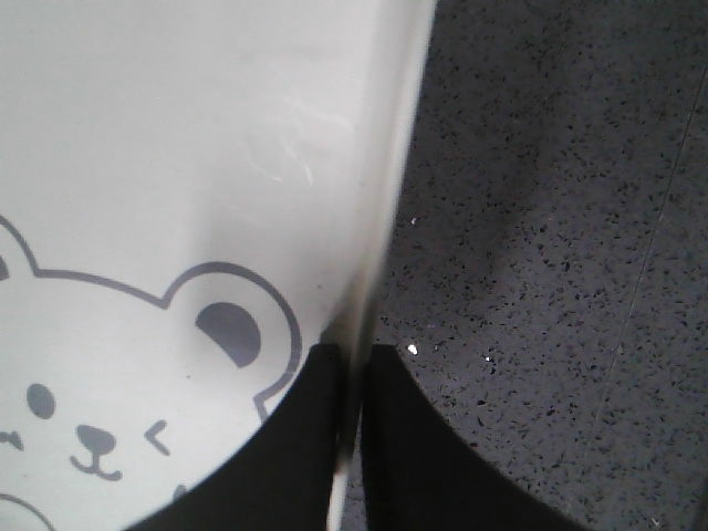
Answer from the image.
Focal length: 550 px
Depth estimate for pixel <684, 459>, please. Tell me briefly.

The estimated depth of pixel <684, 459> from the camera is 24.6 cm.

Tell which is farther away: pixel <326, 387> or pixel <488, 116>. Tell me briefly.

Of pixel <326, 387> and pixel <488, 116>, the camera is farther from pixel <488, 116>.

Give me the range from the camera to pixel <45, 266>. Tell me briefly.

In camera coordinates, pixel <45, 266> has a depth of 15.6 cm.

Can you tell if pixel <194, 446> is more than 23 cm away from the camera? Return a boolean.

False

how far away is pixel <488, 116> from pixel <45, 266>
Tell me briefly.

In the real scene, pixel <45, 266> and pixel <488, 116> are separated by 20.2 cm, point to point.

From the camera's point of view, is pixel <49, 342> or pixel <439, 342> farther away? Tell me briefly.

Between pixel <49, 342> and pixel <439, 342>, the one that lies farther from the camera is pixel <439, 342>.

